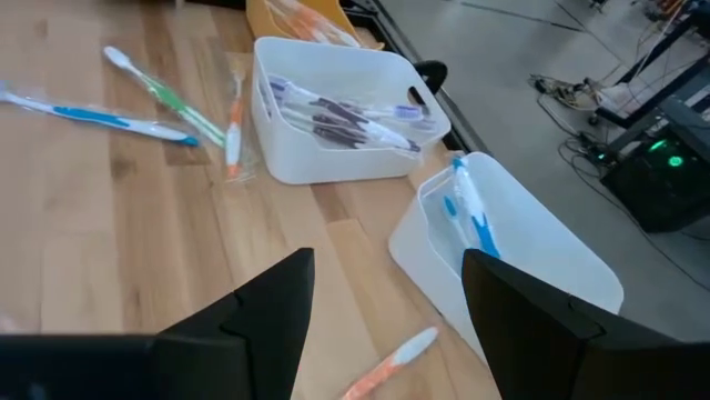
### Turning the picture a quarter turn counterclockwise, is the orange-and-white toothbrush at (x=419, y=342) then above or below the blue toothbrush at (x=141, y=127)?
above

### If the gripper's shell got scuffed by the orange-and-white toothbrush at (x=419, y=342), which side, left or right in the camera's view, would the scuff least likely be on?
left

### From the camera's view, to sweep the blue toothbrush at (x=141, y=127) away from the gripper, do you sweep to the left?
yes

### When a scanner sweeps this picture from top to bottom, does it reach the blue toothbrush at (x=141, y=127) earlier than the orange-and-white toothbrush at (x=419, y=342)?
yes

